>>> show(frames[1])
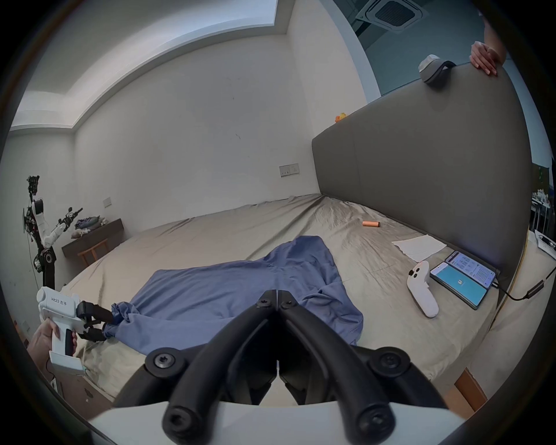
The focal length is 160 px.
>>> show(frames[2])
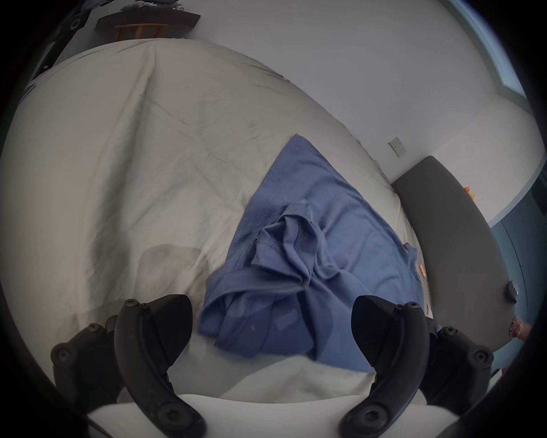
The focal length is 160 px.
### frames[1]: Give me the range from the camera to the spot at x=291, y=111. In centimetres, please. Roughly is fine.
128

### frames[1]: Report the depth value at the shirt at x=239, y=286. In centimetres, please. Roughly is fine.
40

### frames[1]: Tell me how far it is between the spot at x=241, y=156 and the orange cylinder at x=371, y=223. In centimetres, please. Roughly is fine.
119

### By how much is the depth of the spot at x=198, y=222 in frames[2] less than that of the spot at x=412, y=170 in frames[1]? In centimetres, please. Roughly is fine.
29

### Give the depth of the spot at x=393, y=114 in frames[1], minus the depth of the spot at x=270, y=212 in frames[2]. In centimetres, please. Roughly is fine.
22

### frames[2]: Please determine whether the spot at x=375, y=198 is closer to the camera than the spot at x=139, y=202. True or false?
false

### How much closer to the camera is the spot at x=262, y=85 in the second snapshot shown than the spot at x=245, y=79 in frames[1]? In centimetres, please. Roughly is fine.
70

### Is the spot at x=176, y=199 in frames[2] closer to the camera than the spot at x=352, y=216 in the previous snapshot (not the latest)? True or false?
true

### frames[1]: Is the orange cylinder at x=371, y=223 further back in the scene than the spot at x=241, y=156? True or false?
false

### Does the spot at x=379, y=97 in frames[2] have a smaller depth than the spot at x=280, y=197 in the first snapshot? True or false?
true

